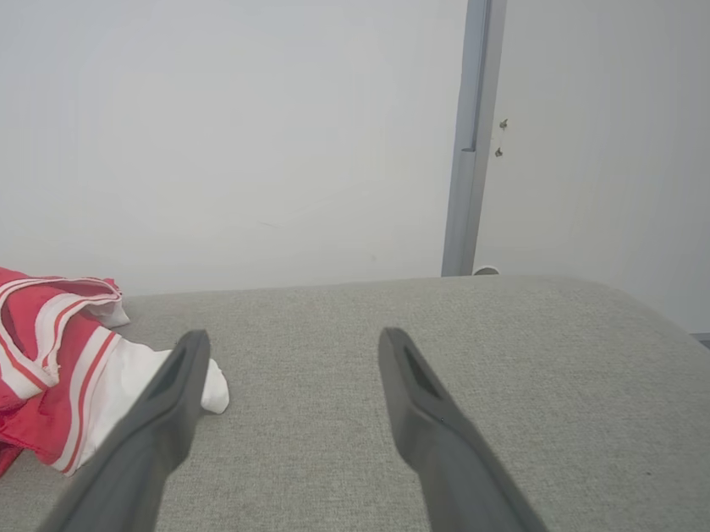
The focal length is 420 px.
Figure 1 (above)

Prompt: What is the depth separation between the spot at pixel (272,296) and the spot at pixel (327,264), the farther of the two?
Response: 213 millimetres

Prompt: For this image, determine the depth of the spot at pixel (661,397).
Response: 302 millimetres

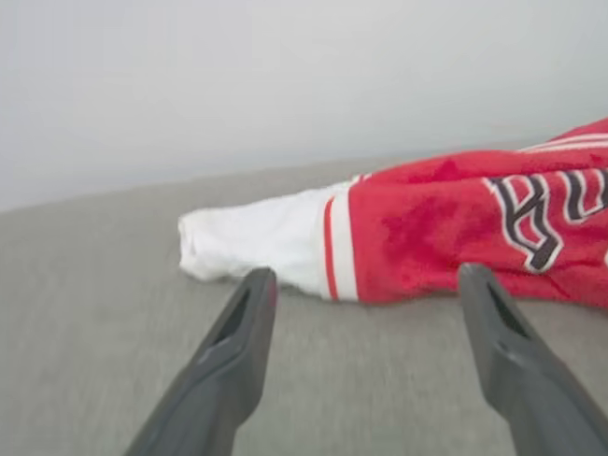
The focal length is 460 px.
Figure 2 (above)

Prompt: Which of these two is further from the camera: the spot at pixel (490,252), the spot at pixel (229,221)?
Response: The spot at pixel (229,221)

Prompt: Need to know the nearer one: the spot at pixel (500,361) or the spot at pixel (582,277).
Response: The spot at pixel (500,361)

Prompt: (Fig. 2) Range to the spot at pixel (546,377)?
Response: 69 millimetres

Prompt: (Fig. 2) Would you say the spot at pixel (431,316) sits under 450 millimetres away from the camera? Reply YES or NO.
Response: YES

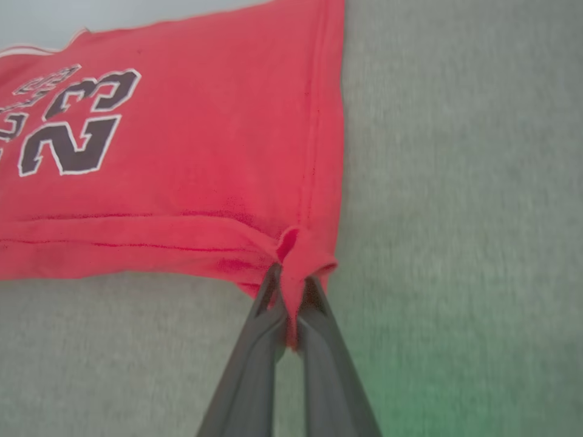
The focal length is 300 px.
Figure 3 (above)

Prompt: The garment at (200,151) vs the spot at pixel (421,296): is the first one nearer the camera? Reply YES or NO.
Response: NO

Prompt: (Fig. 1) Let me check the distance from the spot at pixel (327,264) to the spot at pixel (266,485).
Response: 413 millimetres

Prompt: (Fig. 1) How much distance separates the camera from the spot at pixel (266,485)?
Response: 219 millimetres

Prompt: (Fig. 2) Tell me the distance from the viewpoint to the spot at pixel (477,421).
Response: 175 millimetres

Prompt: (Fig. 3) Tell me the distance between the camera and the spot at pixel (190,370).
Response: 133 millimetres

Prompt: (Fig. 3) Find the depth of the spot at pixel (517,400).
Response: 107 millimetres

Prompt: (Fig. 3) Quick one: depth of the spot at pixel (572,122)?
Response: 140 millimetres

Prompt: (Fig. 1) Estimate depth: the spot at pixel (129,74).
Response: 464 millimetres

